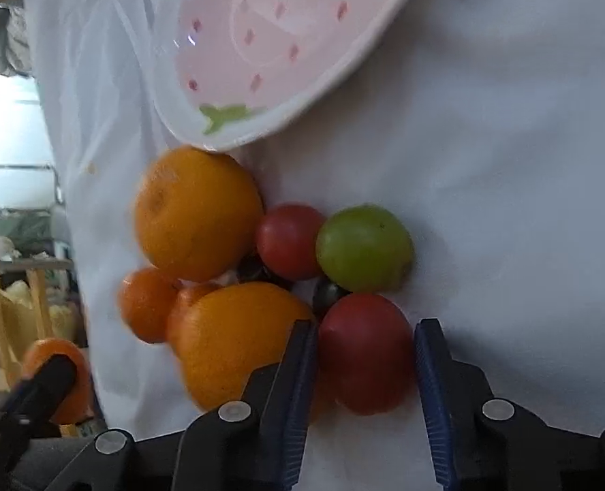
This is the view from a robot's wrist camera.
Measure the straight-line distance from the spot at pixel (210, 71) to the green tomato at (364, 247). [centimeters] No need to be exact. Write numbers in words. Fifteen centimetres.
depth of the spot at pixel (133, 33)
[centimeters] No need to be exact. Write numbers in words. Twenty-eight centimetres.
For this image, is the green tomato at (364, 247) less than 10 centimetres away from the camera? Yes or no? No.
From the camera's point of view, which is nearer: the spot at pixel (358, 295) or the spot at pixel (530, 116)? The spot at pixel (530, 116).
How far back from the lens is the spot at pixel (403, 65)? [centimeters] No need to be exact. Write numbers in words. Fourteen centimetres.
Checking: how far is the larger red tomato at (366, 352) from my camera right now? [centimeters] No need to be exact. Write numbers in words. Twelve centimetres.
